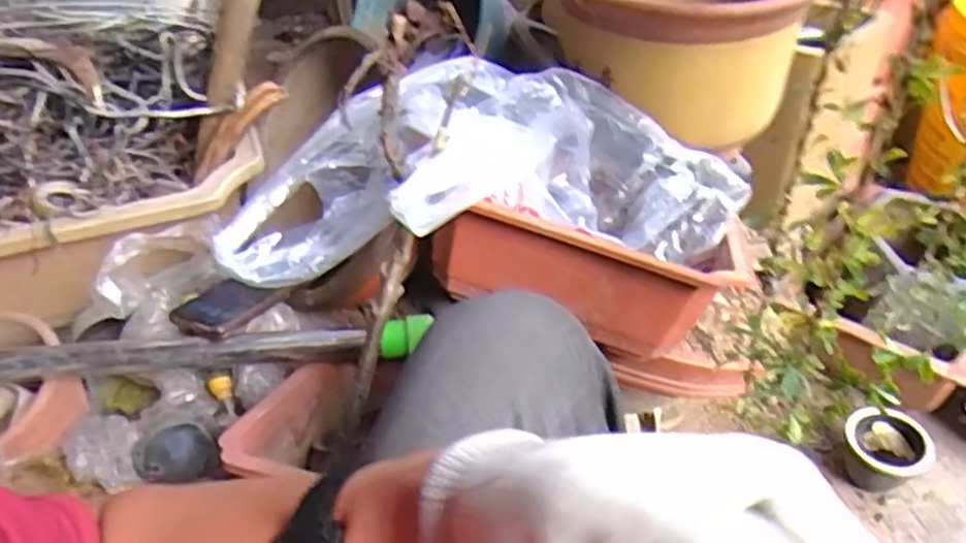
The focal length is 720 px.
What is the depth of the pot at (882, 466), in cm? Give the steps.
Edge pixels: (844, 450), (935, 450)
Real span ~ 10.3 cm
Span in the image = 935 - 844 = 91 px
Depth = focal length * real span / span in the image = 720 * 10.3 / 91 = 81.5 cm
